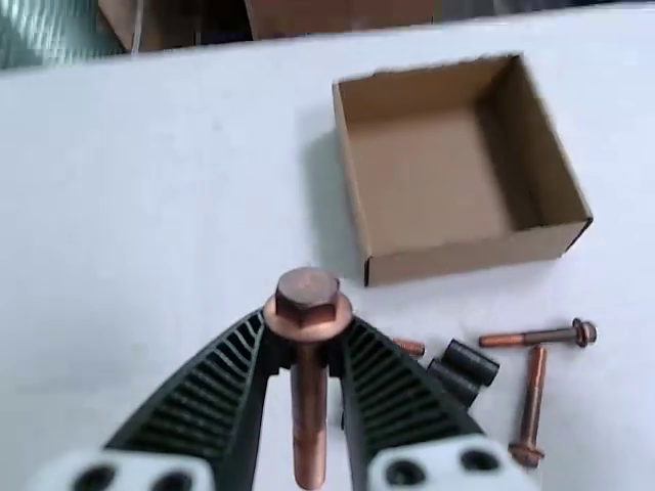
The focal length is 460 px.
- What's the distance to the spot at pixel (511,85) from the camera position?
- 376 millimetres.
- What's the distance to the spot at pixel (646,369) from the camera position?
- 305 millimetres.
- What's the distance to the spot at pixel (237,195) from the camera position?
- 376 millimetres.
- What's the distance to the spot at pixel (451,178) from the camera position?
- 373 millimetres.
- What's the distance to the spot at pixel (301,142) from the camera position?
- 394 millimetres.
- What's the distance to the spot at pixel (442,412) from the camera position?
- 87 millimetres.
